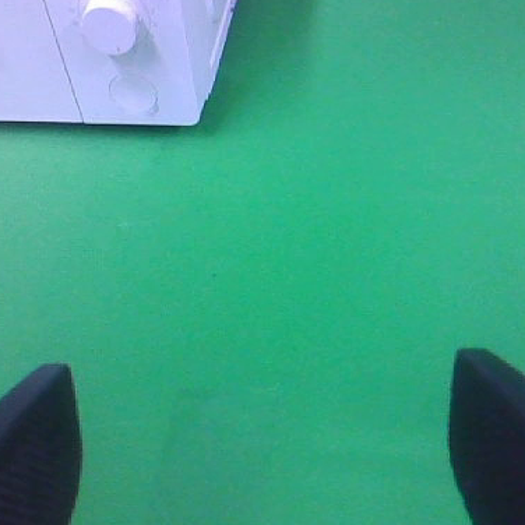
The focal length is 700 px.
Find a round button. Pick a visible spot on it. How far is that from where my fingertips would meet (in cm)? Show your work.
Where the fingertips would meet: pixel (251, 403), depth ≈ 12.0 cm
Round button: pixel (112, 17), depth ≈ 44.7 cm
Forward = object depth - fingertip depth = 44.7 - 12.0 = 32.7 cm
Right of the fingertips ≈ -8.8 cm
Down from the fingertips ≈ -16.2 cm
Distance = √(forward² + right² + down²) = √(32.7² + (-8.8)² + (-16.2)²) = 37.5 cm
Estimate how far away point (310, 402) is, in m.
0.386
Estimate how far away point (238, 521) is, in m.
0.345
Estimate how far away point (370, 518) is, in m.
0.344
